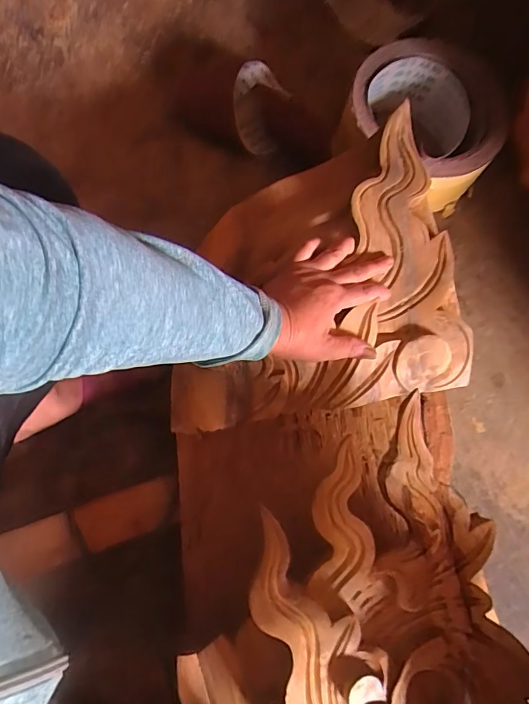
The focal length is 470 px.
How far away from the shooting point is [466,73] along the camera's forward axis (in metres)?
0.661

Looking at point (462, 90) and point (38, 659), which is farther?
point (462, 90)

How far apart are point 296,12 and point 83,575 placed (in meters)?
0.917

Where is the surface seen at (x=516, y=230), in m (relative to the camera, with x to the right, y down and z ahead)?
(0.381, -0.184, 0.702)

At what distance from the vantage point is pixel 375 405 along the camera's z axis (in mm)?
550

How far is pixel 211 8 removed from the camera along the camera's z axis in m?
0.778

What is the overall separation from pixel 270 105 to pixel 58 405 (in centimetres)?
56.5

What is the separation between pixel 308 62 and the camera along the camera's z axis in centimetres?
86.9

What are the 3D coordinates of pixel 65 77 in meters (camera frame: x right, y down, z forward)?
(-0.320, -0.443, 0.749)

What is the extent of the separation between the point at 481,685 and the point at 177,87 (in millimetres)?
868

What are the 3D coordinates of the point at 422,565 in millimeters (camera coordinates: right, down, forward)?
(138, 187, 407)

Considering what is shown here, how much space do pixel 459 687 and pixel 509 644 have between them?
0.056 m

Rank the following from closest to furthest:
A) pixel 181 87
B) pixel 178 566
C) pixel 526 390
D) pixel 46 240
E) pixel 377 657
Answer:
pixel 46 240, pixel 377 657, pixel 178 566, pixel 526 390, pixel 181 87

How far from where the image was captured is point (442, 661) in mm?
391

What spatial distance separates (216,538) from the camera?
0.510m

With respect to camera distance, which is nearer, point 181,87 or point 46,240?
point 46,240

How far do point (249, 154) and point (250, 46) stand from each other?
167 millimetres

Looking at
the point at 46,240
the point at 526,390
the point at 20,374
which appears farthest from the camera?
the point at 526,390

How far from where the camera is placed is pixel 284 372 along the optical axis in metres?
0.468

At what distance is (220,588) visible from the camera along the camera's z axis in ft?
1.651

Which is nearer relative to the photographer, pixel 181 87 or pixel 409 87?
pixel 409 87

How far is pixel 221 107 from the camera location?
2.439ft

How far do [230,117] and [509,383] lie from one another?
1.950ft
